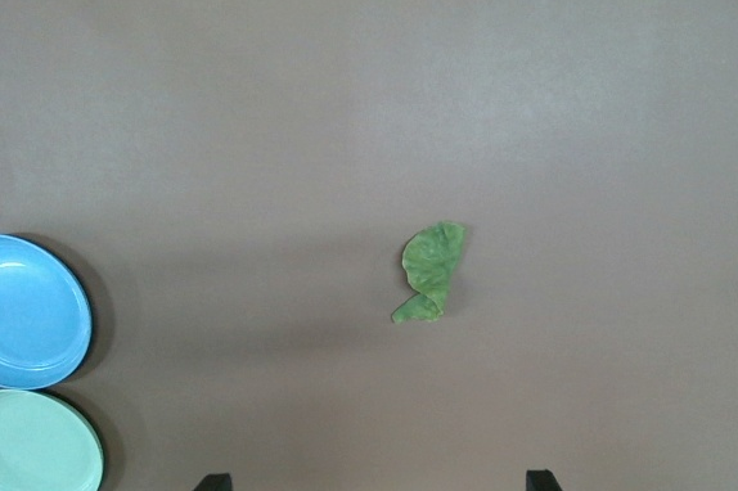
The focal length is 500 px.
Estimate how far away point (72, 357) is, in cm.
62.0
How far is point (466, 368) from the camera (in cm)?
64.4
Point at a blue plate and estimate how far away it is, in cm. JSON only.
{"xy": [44, 305], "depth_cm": 61.7}
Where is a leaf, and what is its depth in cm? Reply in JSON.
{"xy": [432, 253], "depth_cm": 59.7}
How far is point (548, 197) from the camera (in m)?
0.588
